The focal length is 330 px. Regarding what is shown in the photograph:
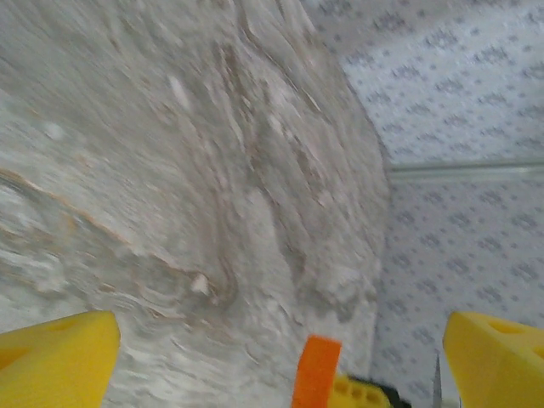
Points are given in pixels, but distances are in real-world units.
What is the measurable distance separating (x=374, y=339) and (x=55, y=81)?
83.0 cm

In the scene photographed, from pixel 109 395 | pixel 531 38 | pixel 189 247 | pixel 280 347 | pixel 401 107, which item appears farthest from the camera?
pixel 401 107

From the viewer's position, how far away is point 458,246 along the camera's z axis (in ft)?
2.630

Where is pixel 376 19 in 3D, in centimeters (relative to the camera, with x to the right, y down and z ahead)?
(15.4, -28.1, 50.4)

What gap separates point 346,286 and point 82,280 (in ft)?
1.610

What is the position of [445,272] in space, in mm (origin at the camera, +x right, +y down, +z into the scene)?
(407, 163, 795)

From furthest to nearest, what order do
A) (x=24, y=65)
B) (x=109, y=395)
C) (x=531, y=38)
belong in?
(x=531, y=38)
(x=109, y=395)
(x=24, y=65)

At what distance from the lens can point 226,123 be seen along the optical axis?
0.350 metres

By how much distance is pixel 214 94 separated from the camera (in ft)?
1.098

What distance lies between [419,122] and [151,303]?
66.8 centimetres

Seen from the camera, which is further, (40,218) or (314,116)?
(314,116)

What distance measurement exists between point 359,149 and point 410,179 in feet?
1.011

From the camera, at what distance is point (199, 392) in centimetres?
32.0

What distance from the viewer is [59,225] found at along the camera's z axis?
21.6 centimetres

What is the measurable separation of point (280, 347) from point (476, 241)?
23.28 inches

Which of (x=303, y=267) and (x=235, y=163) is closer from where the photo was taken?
(x=235, y=163)

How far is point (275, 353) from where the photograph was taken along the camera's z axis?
43.1cm

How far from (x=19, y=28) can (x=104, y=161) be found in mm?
90

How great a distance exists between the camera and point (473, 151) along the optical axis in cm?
79.2

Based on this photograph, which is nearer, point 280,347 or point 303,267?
point 280,347

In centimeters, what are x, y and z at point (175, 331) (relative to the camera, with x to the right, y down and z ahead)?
(-9.0, 11.4, 29.6)

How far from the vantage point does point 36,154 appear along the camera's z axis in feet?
0.672

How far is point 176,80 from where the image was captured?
0.294 meters
